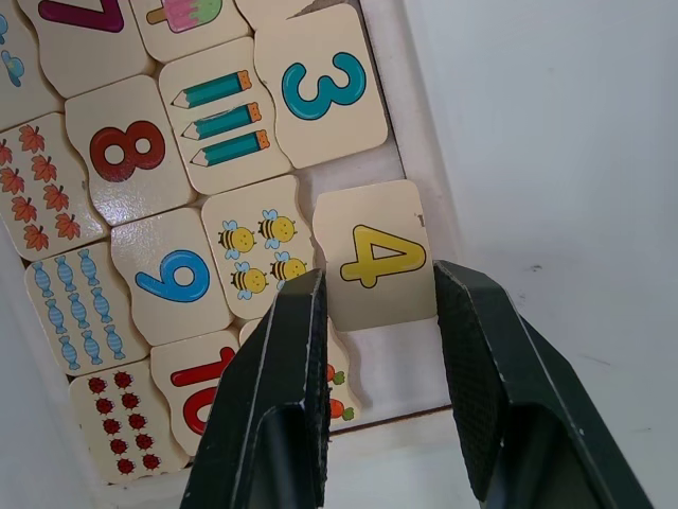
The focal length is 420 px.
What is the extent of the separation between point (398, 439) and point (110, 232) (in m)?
0.104

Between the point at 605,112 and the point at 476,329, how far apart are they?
7.4cm

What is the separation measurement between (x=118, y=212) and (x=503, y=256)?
108 mm

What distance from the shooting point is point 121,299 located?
12.2 centimetres

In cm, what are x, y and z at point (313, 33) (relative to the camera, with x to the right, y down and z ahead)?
(-0.7, -5.6, 10.5)

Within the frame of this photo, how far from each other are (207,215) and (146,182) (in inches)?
0.75

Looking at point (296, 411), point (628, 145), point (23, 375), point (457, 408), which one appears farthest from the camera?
point (23, 375)

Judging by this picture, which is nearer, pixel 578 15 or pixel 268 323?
pixel 268 323

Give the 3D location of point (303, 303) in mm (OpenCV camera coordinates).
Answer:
(-7, 10, 82)

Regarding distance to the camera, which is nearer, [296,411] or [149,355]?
[296,411]

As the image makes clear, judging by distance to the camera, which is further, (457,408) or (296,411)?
(457,408)

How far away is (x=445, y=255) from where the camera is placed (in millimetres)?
114

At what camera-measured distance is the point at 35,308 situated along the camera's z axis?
0.125 meters

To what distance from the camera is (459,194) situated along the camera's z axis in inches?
4.38

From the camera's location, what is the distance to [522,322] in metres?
0.072

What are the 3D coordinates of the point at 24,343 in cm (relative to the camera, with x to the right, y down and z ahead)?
(-9.7, 2.7, 12.9)

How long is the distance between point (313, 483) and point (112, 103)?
0.106 meters

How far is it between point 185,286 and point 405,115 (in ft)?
0.252

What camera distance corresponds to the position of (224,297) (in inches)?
4.72

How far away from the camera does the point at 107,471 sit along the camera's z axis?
0.134 m

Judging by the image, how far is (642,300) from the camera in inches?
4.47

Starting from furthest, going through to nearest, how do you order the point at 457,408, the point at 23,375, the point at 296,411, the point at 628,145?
the point at 23,375 → the point at 628,145 → the point at 457,408 → the point at 296,411

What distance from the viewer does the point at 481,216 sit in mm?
112
